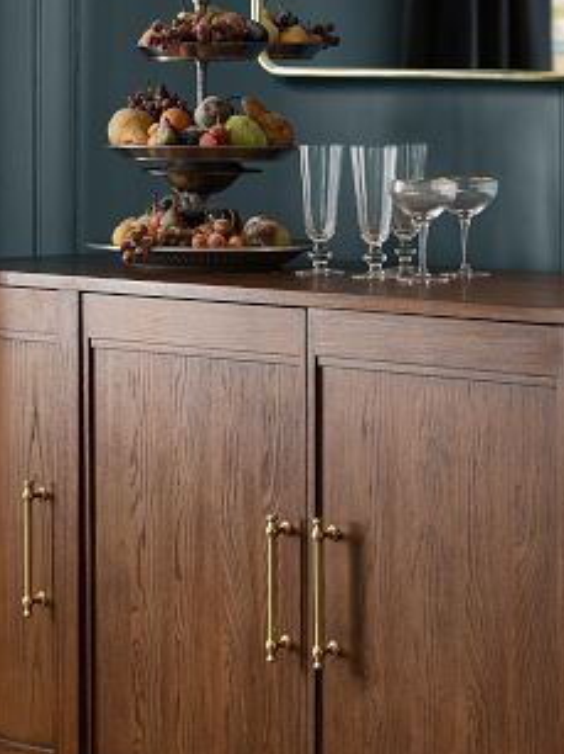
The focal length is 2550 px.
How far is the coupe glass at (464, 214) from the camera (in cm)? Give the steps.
Opposite edges: (475, 174), (465, 278)
Physical size ≈ 15.5 cm
Size in pixels = sqrt((475 - 465)^2 + (278 - 174)^2) = 104 px
Depth = focal length * physical size / size in pixels = 2550 * 15.5 / 104 = 380.0 cm
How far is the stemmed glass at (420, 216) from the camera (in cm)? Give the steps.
Opposite edges: (423, 179), (423, 285)
Physical size ≈ 15.7 cm
Size in pixels = 285 - 179 = 106 px
Depth = focal length * physical size / size in pixels = 2550 * 15.7 / 106 = 377.7 cm
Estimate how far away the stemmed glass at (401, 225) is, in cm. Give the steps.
Opposite edges: (413, 141), (405, 274)
Physical size ≈ 20.1 cm
Size in pixels = sqrt((413 - 405)^2 + (274 - 141)^2) = 133 px
Depth = focal length * physical size / size in pixels = 2550 * 20.1 / 133 = 385.4 cm
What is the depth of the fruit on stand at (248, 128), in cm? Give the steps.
Opposite edges: (224, 131), (264, 131)
Physical size ≈ 6.1 cm
Size in pixels = 264 - 224 = 40 px
Depth = focal length * physical size / size in pixels = 2550 * 6.1 / 40 = 388.9 cm
